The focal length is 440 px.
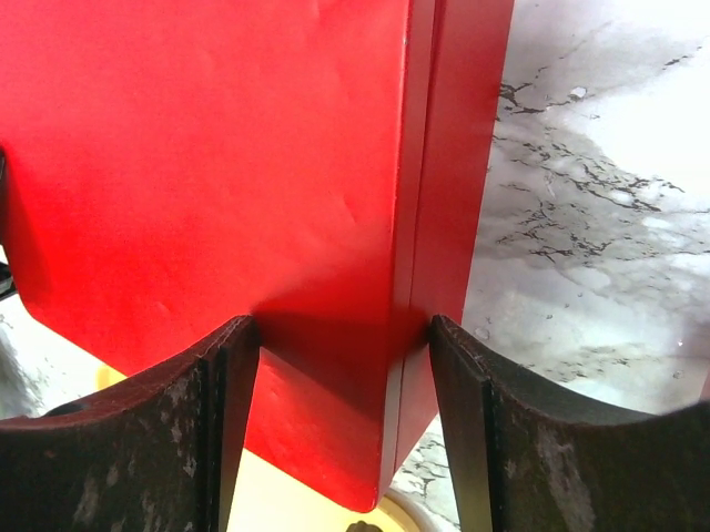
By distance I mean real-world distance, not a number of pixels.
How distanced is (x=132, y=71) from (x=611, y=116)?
0.504ft

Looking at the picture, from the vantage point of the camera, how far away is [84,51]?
151 millimetres

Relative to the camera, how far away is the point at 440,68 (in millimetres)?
108

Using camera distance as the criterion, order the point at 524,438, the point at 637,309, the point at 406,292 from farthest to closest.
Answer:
the point at 637,309 → the point at 406,292 → the point at 524,438

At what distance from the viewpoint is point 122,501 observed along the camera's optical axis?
0.215 feet

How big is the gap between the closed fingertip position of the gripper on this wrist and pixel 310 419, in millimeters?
35

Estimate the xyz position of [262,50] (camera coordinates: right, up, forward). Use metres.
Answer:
(-0.025, 0.057, 0.112)

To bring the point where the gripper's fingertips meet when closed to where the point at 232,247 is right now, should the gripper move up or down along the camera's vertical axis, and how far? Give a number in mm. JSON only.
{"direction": "up", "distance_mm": 26}

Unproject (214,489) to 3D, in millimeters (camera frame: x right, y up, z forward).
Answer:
(-34, -53, 103)

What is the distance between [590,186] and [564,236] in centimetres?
1.9

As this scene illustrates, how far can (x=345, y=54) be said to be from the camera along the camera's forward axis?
101mm

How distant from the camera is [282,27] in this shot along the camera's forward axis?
10.7 centimetres

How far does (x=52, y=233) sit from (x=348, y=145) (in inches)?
6.99

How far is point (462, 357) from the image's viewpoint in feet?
0.34

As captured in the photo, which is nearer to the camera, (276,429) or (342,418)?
(342,418)

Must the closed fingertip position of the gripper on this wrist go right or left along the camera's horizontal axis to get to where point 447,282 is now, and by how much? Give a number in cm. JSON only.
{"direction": "right", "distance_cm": 3.7}

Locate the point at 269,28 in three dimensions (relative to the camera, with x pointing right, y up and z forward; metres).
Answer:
(-0.023, 0.061, 0.109)

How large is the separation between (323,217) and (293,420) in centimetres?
8.0

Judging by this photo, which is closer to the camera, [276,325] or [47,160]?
[276,325]

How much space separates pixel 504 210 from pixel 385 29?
8.5 centimetres

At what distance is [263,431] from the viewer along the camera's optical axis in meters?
0.17

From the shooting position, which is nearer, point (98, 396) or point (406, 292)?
point (98, 396)

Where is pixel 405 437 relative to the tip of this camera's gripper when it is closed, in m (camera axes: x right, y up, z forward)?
(0.023, -0.041, 0.008)

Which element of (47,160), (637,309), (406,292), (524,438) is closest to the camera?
(524,438)

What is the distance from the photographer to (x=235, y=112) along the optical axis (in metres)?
0.12

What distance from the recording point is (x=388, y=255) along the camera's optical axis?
0.371 feet

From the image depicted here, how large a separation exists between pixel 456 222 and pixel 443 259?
1.3cm
